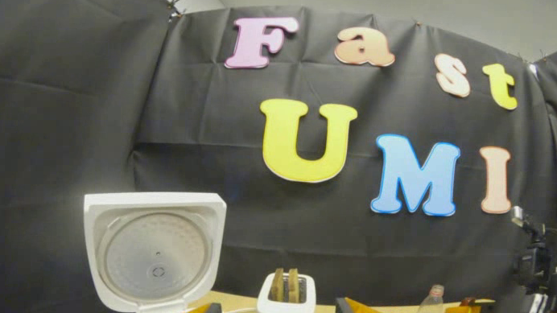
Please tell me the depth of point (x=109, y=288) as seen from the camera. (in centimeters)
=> 30.6
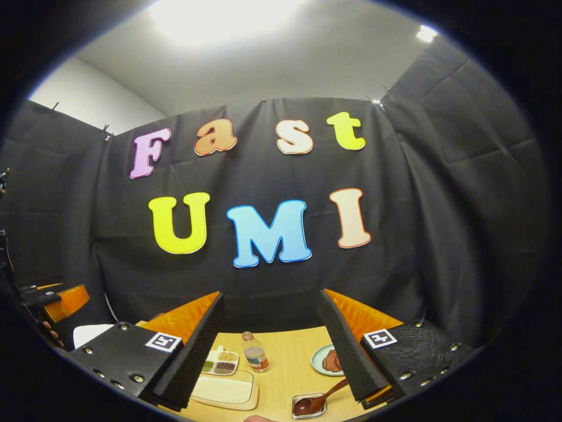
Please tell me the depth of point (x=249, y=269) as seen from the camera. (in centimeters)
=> 78.3
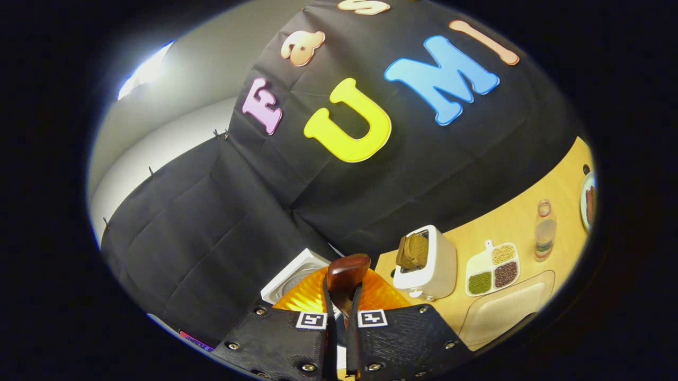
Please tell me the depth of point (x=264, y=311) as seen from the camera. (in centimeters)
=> 6.1
